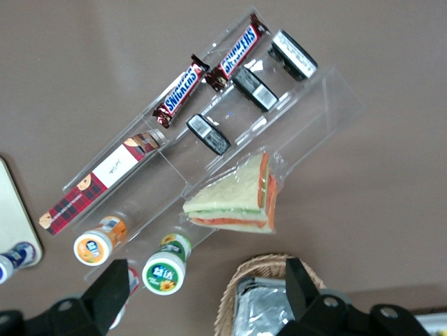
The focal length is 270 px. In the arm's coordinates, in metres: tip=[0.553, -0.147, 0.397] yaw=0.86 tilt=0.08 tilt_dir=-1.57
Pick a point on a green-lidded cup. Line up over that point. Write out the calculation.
Green-lidded cup: at (165, 272)
Spot straight below the gripper: (230, 177)
Error right in the picture ≈ -0.087 m
Error up in the picture ≈ -0.117 m
Picture right, in the arm's axes = (cos(yaw), sin(yaw)) = (cos(0.86), sin(0.86)) = (0.652, 0.758)
Picture up, in the arm's axes = (-sin(yaw), cos(yaw)) = (-0.758, 0.652)
Move = error right × picture right + error up × picture up = -0.087 × (0.652, 0.758) + (-0.117) × (-0.758, 0.652) = (0.032, -0.142) m
Target = tip + move = (0.553, -0.147) + (0.032, -0.142) = (0.585, -0.289) m
Distance to move = √(0.032² + (-0.142)²) = 0.146 m
Already lined up (within 0.02 m)? 0.146 ≥ 0.02, so no
